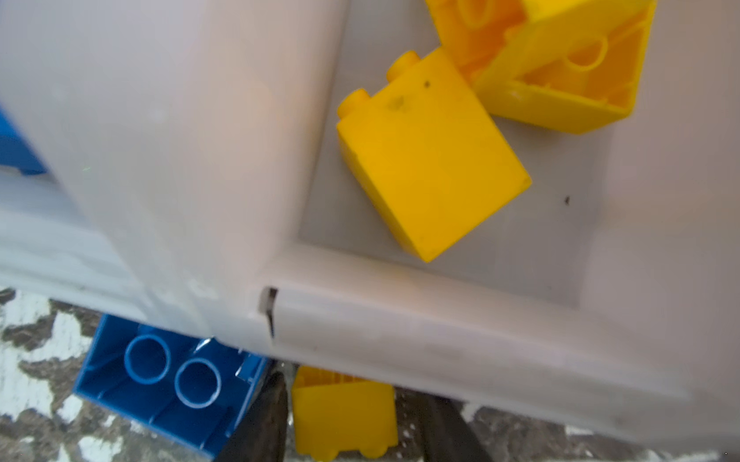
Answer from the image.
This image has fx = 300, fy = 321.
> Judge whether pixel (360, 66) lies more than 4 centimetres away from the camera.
yes
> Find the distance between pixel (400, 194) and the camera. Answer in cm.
7.2
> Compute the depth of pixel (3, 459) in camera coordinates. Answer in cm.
10.2
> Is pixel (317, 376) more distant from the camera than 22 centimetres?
no
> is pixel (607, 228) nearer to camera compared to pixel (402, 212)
no
